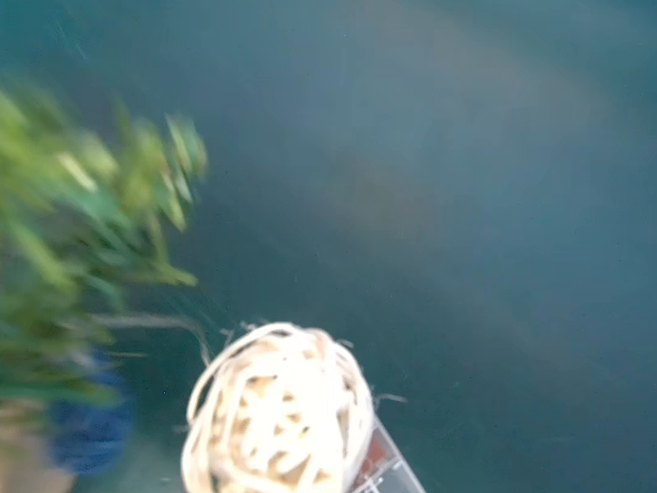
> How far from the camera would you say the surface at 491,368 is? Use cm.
20.6
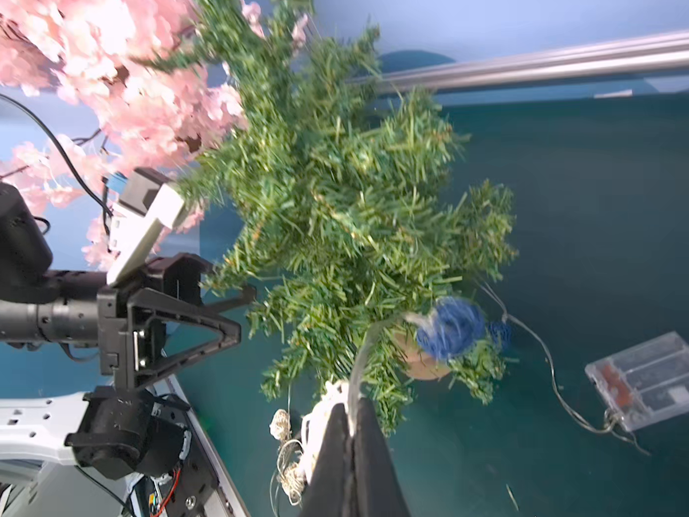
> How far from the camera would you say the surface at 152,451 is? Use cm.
46.1
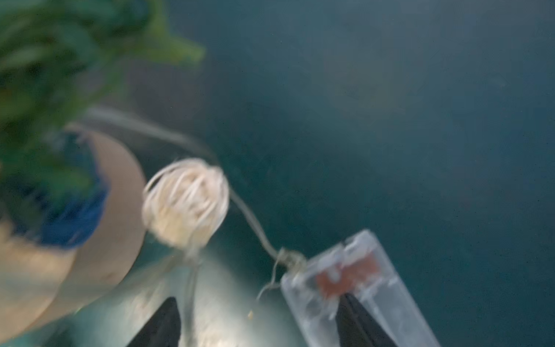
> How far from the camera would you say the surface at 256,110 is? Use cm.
15.8
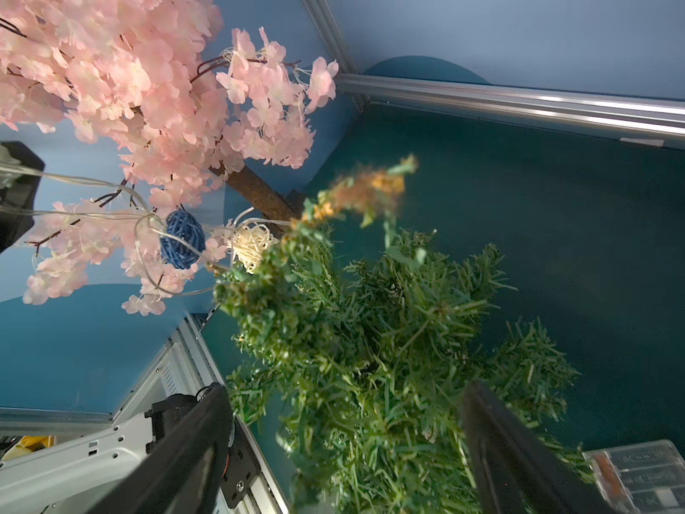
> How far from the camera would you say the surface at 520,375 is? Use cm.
18.4
